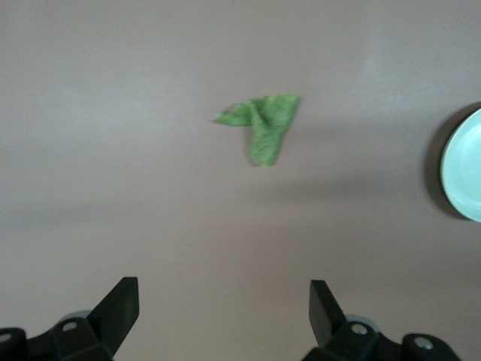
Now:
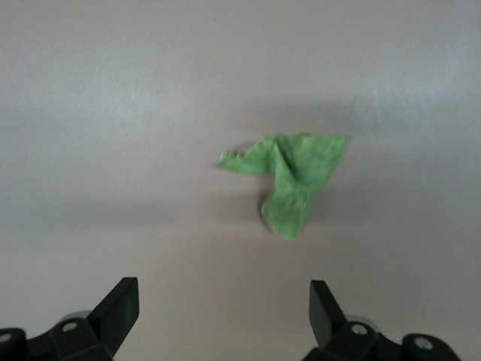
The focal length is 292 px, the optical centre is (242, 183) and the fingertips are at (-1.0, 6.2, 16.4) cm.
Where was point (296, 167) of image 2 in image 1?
[267, 118]
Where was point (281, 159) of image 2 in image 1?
[256, 113]
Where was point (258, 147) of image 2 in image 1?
[240, 105]
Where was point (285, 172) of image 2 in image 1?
[260, 121]
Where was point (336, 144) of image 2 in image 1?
[290, 99]
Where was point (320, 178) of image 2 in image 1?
[283, 123]
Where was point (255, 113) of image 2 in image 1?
[238, 84]
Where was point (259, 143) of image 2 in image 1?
[241, 103]
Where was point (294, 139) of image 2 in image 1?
[264, 99]
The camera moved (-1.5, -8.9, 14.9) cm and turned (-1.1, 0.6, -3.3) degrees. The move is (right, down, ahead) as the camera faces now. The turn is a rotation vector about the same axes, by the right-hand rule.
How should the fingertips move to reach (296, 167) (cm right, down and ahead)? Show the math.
Same point in image 1: (267, 118)
Lens distortion: small
Without the rotation = (267, 118) rotated by (1.1, -0.6, 3.3) degrees = (268, 114)
Parallax in y = 114 - 167 = -53 px
Pixels from centre = 114 - 183 = -69 px
Depth = (focal length * move down - pixels from centre * move ahead) / parallax = (292 * (-8.9) - (-69) * 14.9) / (-53) = (-2598.8 - (-1028.1)) / (-53) = -1570.7 / (-53) = 29.6 cm
Right of the camera = (x - centre x) * depth / focal length = (296 - 242) * 29.6 / 292 = 5.5 cm
Down from the camera = (y - centre y) * depth / focal length = (167 - 183) * 29.6 / 292 = -1.6 cm
Offset = (right, down, depth) - fingertips = (5.5, -1.6, 29.6) - (-1.0, 6.2, 16.4) = (6.5, -7.8, 13.2) cm
Would the fingertips close on that exact spot? no
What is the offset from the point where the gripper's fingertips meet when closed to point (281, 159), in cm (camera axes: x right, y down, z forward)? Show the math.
Same point in image 1: (256, 113)
Lens distortion: small
Without the rotation = (256, 113) rotated by (1.1, -0.6, 3.3) degrees = (257, 108)
Parallax in y = 108 - 159 = -51 px
Pixels from centre = 108 - 183 = -75 px
Depth = (focal length * move down - pixels from centre * move ahead) / parallax = (292 * (-8.9) - (-75) * 14.9) / (-51) = (-2598.8 - (-1117.5)) / (-51) = -1481.3 / (-51) = 29.0 cm
Right of the camera = (x - centre x) * depth / focal length = (281 - 242) * 29.0 / 292 = 3.9 cm
Down from the camera = (y - centre y) * depth / focal length = (159 - 183) * 29.0 / 292 = -2.4 cm
Offset = (right, down, depth) - fingertips = (3.9, -2.4, 29.0) - (-1.0, 6.2, 16.4) = (4.9, -8.6, 12.6) cm
Would the fingertips close on that exact spot? no
